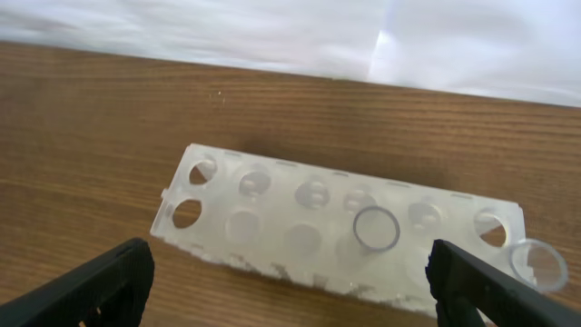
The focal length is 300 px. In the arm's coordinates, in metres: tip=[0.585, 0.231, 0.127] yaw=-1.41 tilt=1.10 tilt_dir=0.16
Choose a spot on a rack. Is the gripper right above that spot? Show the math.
Rack: pixel (271, 218)
Going straight down, the gripper lands at: (303, 295)
Error right in the picture ~ -0.015 m
Error up in the picture ~ 0.029 m
Picture right, in the arm's axes = (cos(yaw), sin(yaw)) = (cos(-1.41), sin(-1.41)) = (0.160, -0.987)
Picture up, in the arm's axes = (-sin(yaw), cos(yaw)) = (0.987, 0.160)
Move = error right * picture right + error up * picture up = -0.015 * (0.160, -0.987) + 0.029 * (0.987, 0.160) = (0.026, 0.019) m
Target = tip + move = (0.585, 0.231) + (0.026, 0.019) = (0.611, 0.250) m
Length of the move = sqrt(0.026**2 + 0.019**2) = 0.032 m
Lined up (within 0.02 m)? 0.032 >= 0.02, so no
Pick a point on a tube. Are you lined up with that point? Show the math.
Tube: pixel (376, 228)
Going straight down, the gripper lands at: (303, 295)
Error right in the picture ~ 0.038 m
Error up in the picture ~ 0.023 m
Picture right, in the arm's axes = (cos(yaw), sin(yaw)) = (cos(-1.41), sin(-1.41)) = (0.160, -0.987)
Picture up, in the arm's axes = (-sin(yaw), cos(yaw)) = (0.987, 0.160)
Move = error right * picture right + error up * picture up = 0.038 * (0.160, -0.987) + 0.023 * (0.987, 0.160) = (0.029, -0.034) m
Target = tip + move = (0.585, 0.231) + (0.029, -0.034) = (0.614, 0.197) m
Length of the move = sqrt(0.029**2 + (-0.034)**2) = 0.045 m
Lined up (within 0.02 m)? 0.045 >= 0.02, so no
